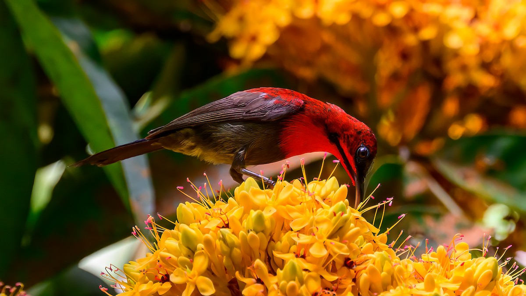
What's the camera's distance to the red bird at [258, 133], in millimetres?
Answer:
That's 280 millimetres.
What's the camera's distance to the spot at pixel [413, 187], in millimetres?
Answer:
That's 398 millimetres.
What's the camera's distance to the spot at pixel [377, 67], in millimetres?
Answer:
That's 377 millimetres.
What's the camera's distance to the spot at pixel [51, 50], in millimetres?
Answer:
That's 352 millimetres.
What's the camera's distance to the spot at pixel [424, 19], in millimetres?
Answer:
That's 366 millimetres.
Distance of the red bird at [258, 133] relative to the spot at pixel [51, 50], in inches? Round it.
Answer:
It's about 5 inches.
